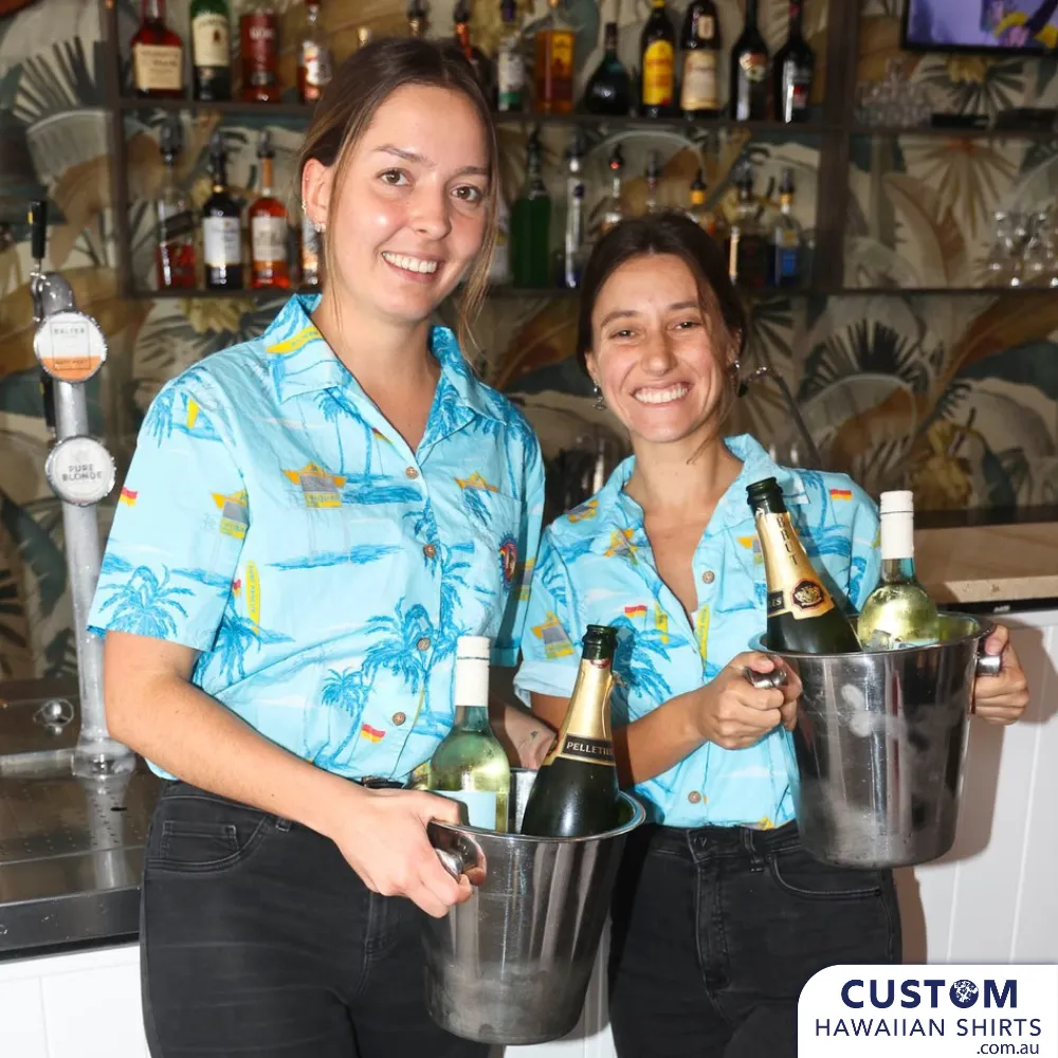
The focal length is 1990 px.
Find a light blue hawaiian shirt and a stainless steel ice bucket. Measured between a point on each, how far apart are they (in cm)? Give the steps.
Light blue hawaiian shirt: at (326, 543), depth ≈ 180.6 cm
Stainless steel ice bucket: at (521, 928), depth ≈ 166.1 cm
Gap in the image plane ≈ 36.6 cm
Depth gap = 180.6 − 166.1 = 14.5 cm
Total distance = √(gap in the image plane² + depth gap²) = √(36.6² + 14.5²) = 39.4 cm
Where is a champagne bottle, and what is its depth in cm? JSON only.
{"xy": [581, 753], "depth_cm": 185.7}
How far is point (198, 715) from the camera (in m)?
1.712
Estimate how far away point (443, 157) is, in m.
1.870
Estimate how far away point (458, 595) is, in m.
1.884
